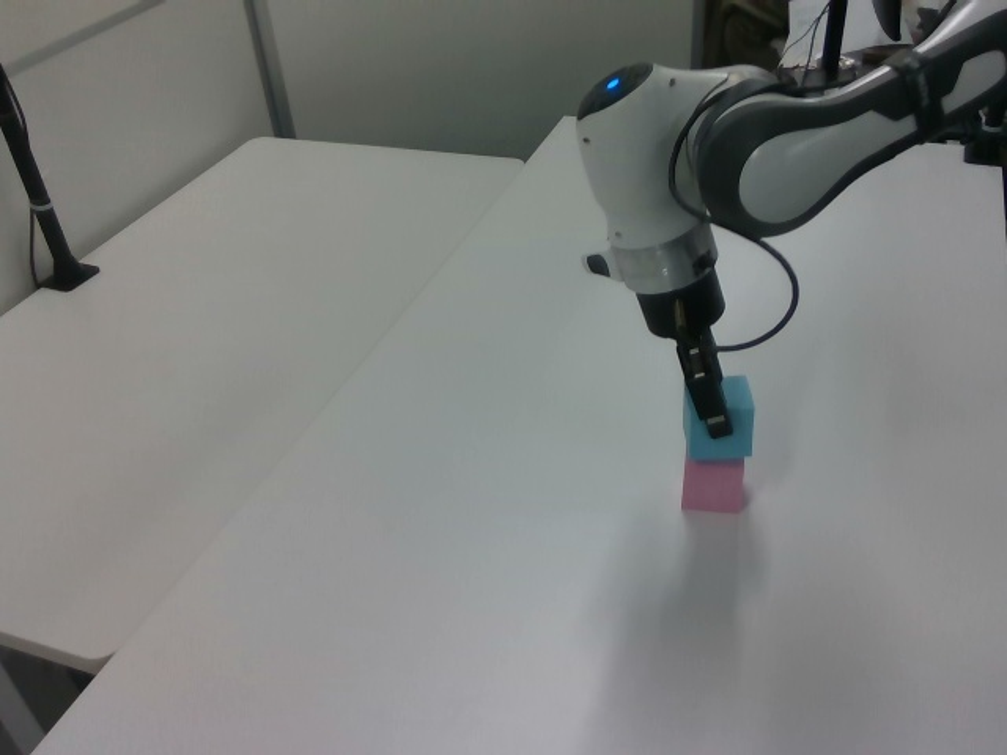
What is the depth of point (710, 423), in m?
0.918
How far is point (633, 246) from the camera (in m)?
0.823
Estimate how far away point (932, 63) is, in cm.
68.2
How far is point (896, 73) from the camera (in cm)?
68.5
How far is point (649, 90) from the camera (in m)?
0.755
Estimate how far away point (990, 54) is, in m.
0.684
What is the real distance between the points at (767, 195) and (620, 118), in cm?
13.6
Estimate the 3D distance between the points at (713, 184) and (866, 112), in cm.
11.6
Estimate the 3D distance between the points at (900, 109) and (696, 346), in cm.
26.9
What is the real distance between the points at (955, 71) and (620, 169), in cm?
25.1
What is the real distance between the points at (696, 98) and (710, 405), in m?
0.280
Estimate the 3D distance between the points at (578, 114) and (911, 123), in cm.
25.5
